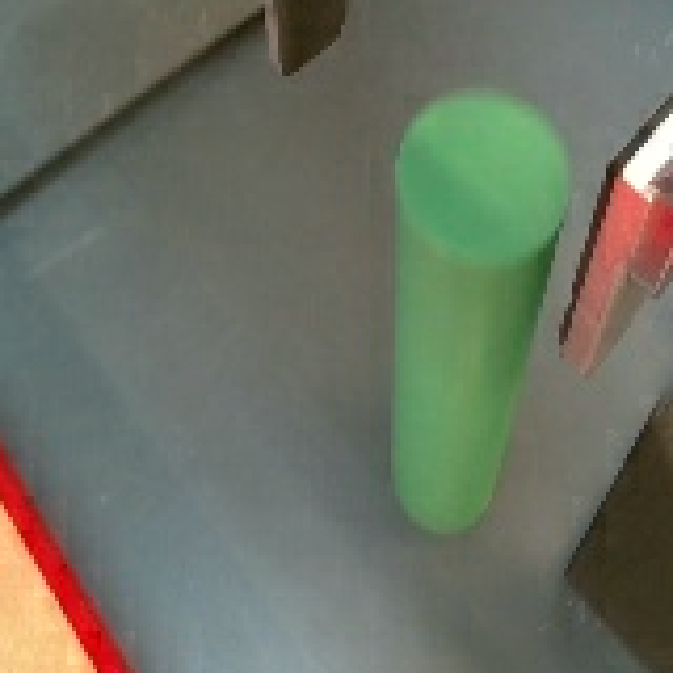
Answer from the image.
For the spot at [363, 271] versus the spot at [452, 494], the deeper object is the spot at [363, 271].
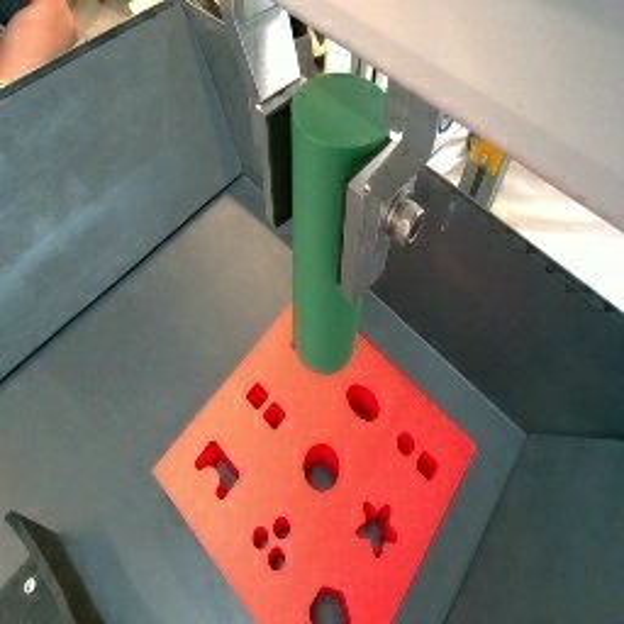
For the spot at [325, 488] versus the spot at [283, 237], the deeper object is the spot at [283, 237].
